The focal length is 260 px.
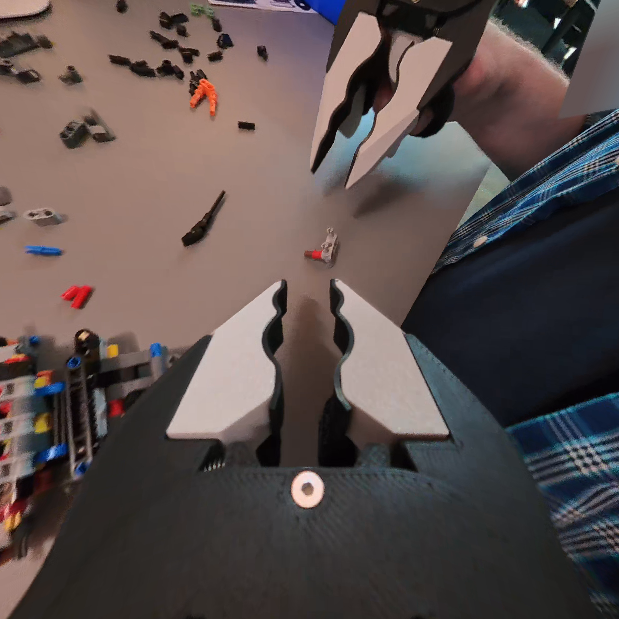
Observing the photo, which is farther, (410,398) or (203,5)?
(203,5)

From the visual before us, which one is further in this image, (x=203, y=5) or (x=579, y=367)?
(x=203, y=5)

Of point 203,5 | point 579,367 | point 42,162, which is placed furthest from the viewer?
point 203,5

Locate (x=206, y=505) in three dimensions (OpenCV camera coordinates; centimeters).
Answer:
(-1.9, 3.6, 4.7)

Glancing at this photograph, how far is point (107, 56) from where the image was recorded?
0.236 m

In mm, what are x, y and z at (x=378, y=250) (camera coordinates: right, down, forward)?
(63, -54, 239)

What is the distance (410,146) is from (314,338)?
267 mm

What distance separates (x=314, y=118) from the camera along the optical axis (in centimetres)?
27.9

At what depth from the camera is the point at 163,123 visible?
22.7 centimetres

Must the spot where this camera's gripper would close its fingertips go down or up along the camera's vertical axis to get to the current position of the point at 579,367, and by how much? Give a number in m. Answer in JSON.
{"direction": "down", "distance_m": 0.042}

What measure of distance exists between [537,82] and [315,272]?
25.9 centimetres

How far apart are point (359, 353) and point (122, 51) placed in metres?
0.356

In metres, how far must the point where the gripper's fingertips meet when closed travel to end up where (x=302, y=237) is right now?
0.086

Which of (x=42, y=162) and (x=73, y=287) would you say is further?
(x=42, y=162)

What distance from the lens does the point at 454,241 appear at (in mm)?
264

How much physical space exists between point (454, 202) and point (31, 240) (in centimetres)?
37.1

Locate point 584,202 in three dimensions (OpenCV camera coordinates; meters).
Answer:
(0.177, -0.069, 0.167)

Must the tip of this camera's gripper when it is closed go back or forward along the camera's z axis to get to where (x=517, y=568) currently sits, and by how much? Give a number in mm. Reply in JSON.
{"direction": "back", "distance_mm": 112}

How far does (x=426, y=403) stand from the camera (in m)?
0.070

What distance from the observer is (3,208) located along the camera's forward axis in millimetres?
165

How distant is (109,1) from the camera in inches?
10.28

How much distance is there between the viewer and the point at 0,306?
15.2cm

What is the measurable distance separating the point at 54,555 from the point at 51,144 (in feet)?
0.880

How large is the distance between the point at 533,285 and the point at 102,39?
411 millimetres

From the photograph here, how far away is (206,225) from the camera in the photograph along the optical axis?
0.197 meters

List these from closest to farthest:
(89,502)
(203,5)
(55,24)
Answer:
1. (89,502)
2. (55,24)
3. (203,5)

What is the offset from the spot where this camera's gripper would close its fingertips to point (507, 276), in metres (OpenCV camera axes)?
(0.130, -0.006, 0.019)
